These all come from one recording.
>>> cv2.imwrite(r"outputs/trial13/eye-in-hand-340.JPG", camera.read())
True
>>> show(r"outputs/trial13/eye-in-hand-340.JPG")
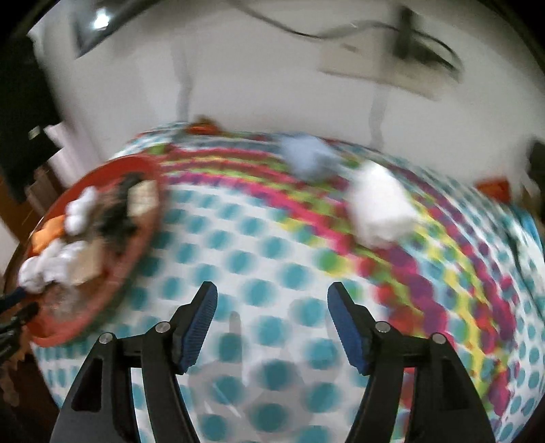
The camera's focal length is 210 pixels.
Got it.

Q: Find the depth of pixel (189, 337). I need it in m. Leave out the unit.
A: 0.070
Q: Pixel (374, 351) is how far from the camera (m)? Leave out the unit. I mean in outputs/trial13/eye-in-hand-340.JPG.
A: 0.064
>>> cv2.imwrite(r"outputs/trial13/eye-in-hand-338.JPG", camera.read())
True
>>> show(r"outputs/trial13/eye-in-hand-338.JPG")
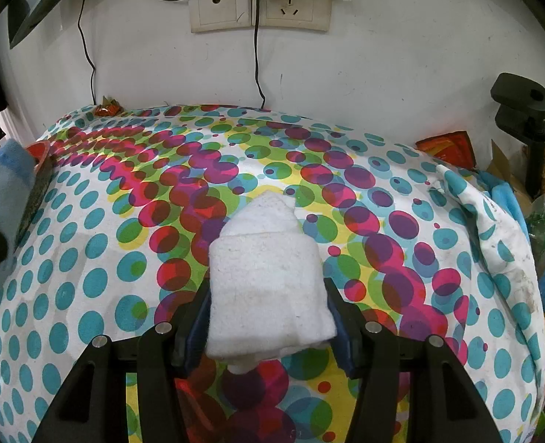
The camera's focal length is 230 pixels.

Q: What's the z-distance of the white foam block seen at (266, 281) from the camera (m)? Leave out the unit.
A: 0.084
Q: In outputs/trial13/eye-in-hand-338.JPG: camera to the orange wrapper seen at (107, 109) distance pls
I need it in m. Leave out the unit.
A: 0.307
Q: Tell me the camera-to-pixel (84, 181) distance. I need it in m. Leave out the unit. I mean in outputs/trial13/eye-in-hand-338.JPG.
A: 0.192
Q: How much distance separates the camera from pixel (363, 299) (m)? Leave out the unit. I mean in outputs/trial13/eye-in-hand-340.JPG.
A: 0.152
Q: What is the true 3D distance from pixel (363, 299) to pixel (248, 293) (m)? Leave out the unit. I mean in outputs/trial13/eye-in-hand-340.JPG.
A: 0.095
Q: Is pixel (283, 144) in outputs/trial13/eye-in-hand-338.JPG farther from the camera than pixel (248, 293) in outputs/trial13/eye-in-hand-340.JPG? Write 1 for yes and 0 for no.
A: 1
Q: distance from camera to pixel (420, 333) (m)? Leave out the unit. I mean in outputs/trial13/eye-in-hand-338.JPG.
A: 0.104
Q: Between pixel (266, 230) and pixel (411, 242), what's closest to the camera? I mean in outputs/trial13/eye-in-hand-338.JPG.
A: pixel (266, 230)
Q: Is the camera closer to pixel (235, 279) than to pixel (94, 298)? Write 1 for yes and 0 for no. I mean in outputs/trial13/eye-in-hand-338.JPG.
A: 1
